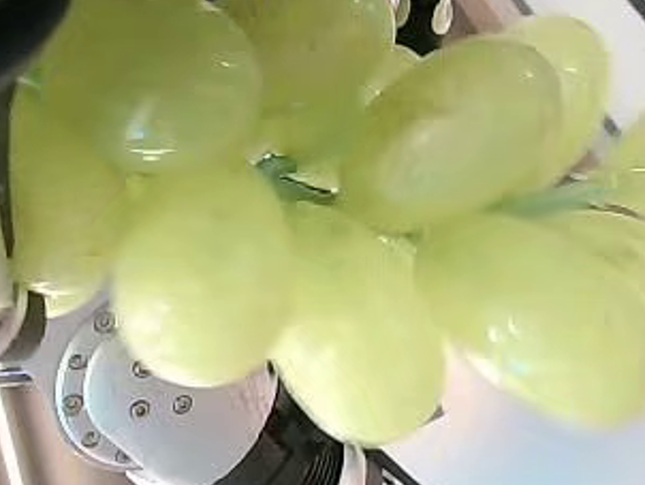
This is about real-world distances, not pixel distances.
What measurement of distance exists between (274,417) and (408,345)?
5.45 inches

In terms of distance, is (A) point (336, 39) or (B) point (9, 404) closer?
(A) point (336, 39)

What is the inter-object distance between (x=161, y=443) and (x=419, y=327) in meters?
0.142

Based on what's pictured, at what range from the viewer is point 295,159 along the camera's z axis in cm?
10.7

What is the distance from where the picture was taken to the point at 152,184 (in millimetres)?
98

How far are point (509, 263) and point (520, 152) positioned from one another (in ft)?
0.051

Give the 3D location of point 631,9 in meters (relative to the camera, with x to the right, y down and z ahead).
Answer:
(0.651, -0.497, 1.480)

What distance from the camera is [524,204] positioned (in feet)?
0.325

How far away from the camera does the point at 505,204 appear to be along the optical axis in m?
0.100

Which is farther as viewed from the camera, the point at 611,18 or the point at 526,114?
the point at 611,18

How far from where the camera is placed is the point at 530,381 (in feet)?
0.300

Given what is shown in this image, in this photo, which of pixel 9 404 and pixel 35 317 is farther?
pixel 9 404

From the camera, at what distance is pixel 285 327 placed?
0.101m

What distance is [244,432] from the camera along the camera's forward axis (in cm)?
21.9

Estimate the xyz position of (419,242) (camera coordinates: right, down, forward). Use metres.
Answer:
(0.014, 0.000, 0.104)

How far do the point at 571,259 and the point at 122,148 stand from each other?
0.202 feet

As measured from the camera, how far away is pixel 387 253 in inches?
4.08

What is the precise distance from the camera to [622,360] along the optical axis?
86mm

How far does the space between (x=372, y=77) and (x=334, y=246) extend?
0.029 m

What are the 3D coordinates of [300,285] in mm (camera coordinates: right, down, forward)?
(-3, 6, 101)
